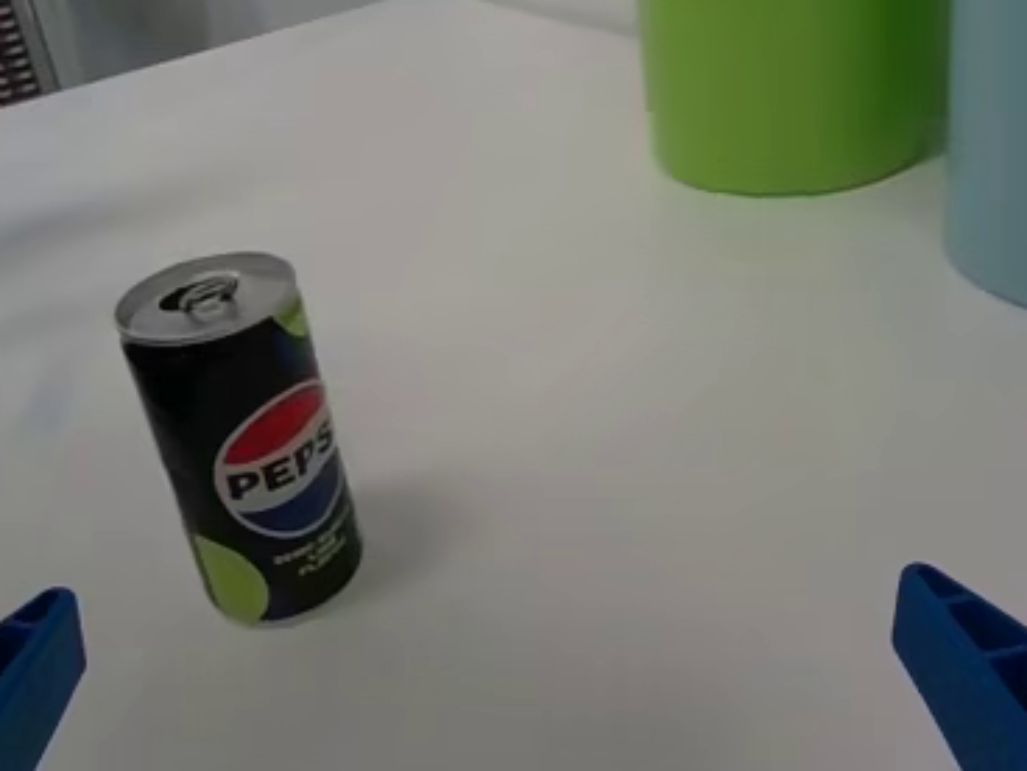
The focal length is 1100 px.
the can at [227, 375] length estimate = 11.1cm
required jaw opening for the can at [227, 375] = 4.8cm
